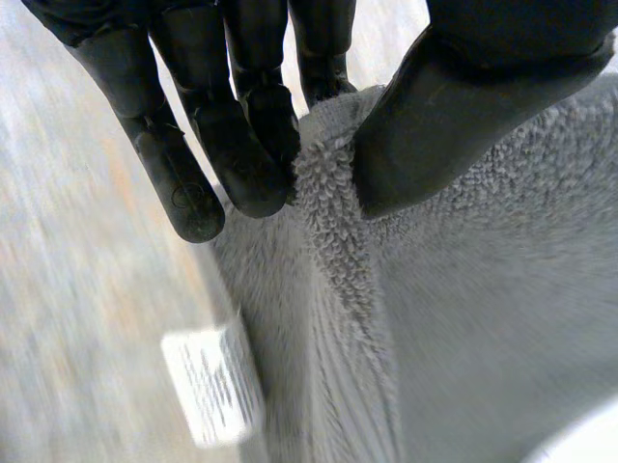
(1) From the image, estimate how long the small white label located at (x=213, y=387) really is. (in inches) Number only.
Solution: 5.8
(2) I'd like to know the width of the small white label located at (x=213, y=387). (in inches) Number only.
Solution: 4.0
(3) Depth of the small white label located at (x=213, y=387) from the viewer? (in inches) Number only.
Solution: 19.1
